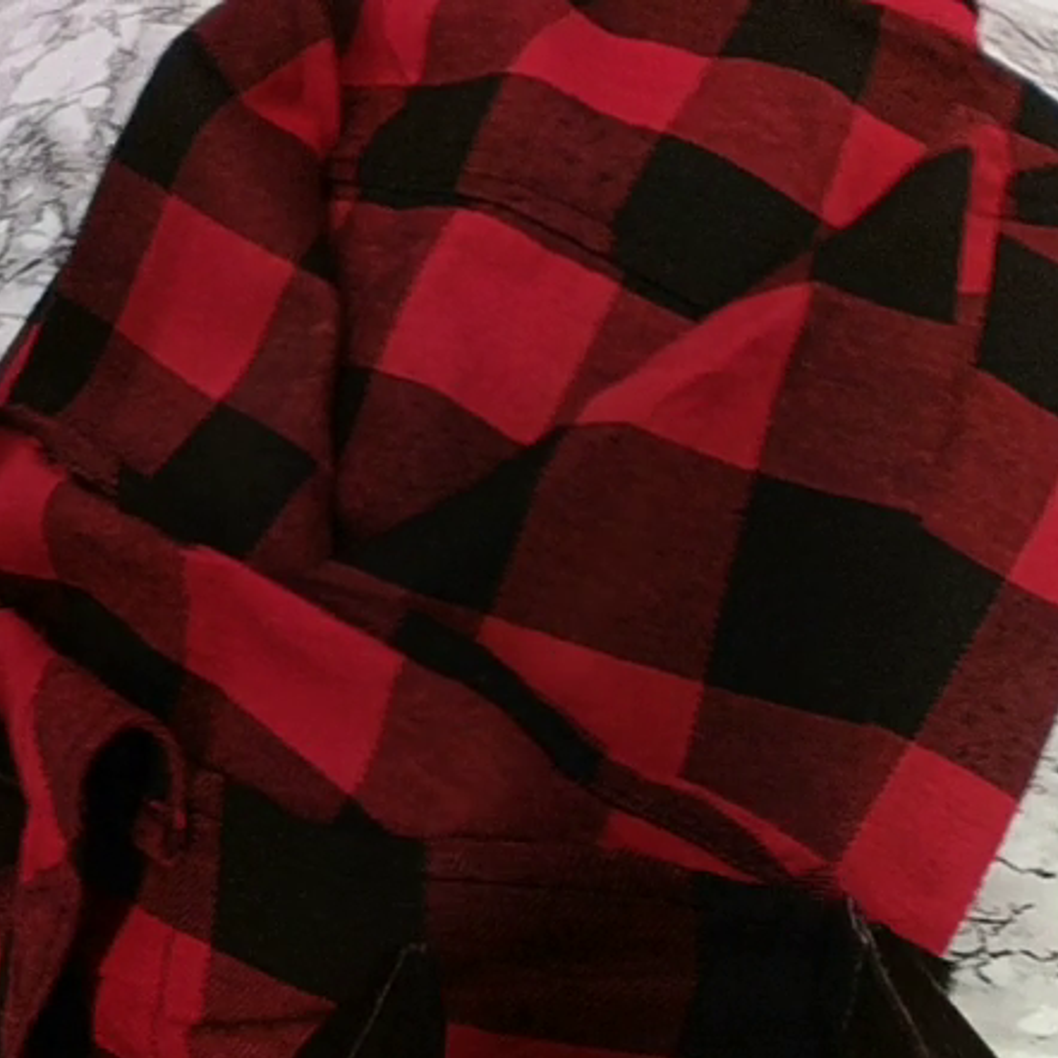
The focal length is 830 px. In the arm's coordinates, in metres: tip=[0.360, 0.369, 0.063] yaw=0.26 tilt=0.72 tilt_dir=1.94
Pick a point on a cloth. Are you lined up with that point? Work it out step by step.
Cloth: pixel (523, 527)
Spot straight below the gripper: (629, 967)
Gap right in the picture ~ -0.018 m
Gap up in the picture ~ 0.068 m
Picture right, in the arm's axes = (cos(yaw), sin(yaw)) = (cos(0.26), sin(0.26)) = (0.966, 0.257)
Picture up, in the arm's axes = (-sin(yaw), cos(yaw)) = (-0.257, 0.966)
Move = gap right * picture right + gap up * picture up = -0.018 * (0.966, 0.257) + 0.068 * (-0.257, 0.966) = (-0.035, 0.061) m
Target = tip + move = (0.360, 0.369) + (-0.035, 0.061) = (0.325, 0.430) m
Distance to move = sqrt((-0.035)**2 + 0.061**2) = 0.070 m
Lined up (within 0.02 m)? 0.070 >= 0.02, so no
